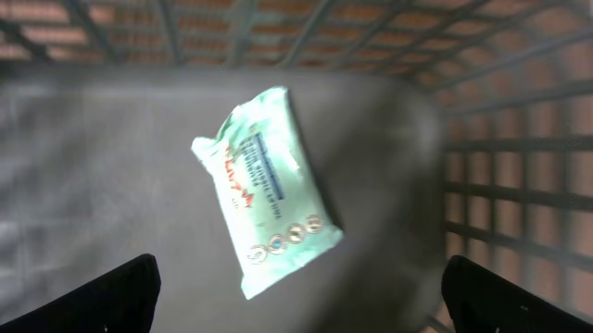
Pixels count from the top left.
Operator: What about the wipes pack at pixel [266, 188], within 7 inches of the jaw tips?
Options: Yes | No
Robot: Yes
